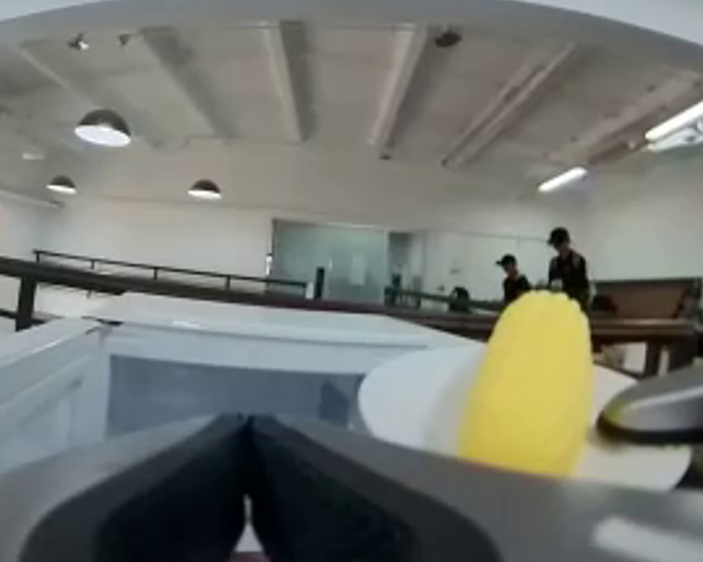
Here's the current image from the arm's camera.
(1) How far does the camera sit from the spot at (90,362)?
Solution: About 27.8 centimeters
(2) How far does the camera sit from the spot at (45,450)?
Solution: About 22.9 centimeters
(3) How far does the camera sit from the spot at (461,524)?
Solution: About 6.4 centimeters
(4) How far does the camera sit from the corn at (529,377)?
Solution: About 18.6 centimeters
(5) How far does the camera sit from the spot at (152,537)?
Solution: About 6.7 centimeters
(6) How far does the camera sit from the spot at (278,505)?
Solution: About 9.9 centimeters
